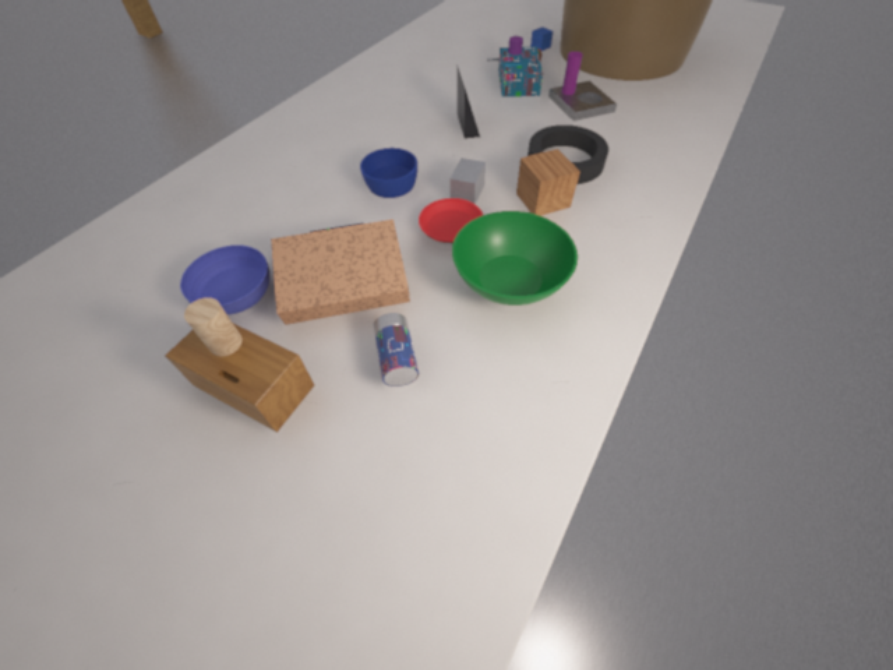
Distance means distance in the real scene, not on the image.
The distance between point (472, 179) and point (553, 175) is 9.4 centimeters.
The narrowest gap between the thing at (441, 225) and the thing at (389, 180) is 4.3 centimeters.
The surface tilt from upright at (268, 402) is 1 degree.
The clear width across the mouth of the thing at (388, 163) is 6.7 centimeters.
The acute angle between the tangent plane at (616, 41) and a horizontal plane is 86 degrees.
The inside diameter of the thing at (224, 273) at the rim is 8.4 centimeters.
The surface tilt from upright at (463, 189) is 1 degree.
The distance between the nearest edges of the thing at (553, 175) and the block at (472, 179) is 4.3 centimeters.
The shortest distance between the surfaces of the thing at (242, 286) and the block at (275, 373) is 3.0 centimeters.
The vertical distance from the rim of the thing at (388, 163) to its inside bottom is 2.2 centimeters.
